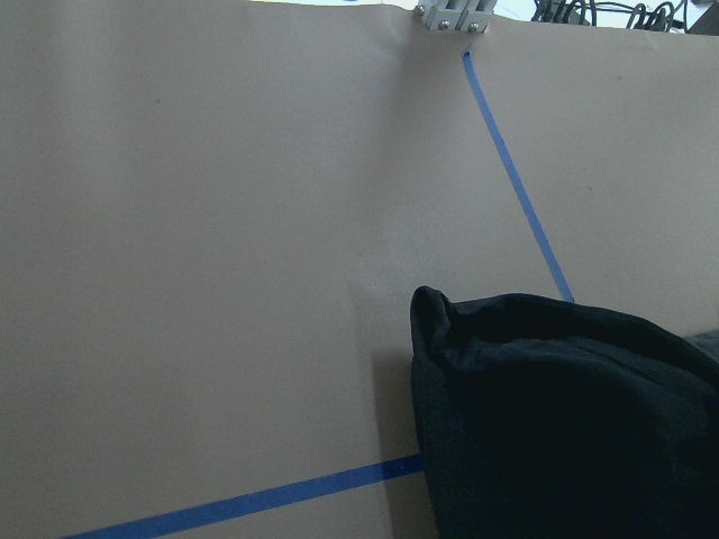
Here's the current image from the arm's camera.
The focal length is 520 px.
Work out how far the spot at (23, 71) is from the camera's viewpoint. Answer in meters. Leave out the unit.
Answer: 0.366
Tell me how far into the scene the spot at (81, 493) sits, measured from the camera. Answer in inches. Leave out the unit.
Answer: 10.4
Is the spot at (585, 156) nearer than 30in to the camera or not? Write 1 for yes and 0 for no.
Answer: 1
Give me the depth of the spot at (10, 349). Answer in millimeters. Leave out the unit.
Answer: 284
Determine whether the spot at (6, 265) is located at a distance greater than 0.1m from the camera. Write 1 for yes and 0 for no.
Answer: 1
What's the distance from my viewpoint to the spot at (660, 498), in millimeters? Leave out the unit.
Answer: 265
